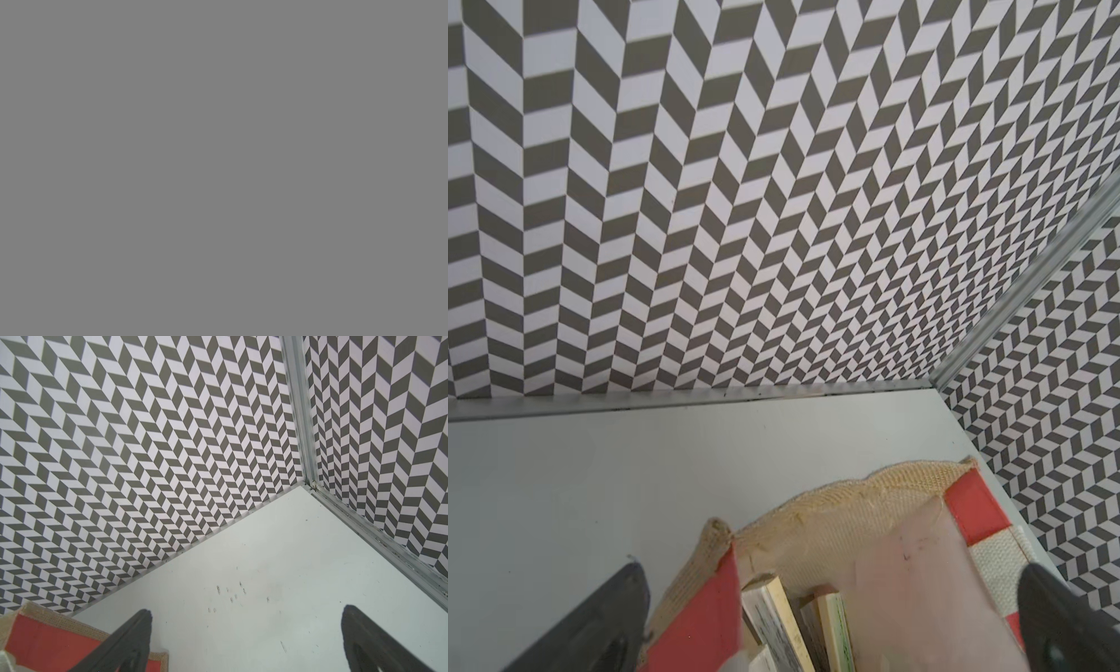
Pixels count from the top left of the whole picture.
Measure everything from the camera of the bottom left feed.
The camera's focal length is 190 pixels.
Starting from the current fingertip position, how should the arm move in the gripper frame to reach the bag at <41, 639>?
199 mm left, 113 mm down, 54 mm forward.
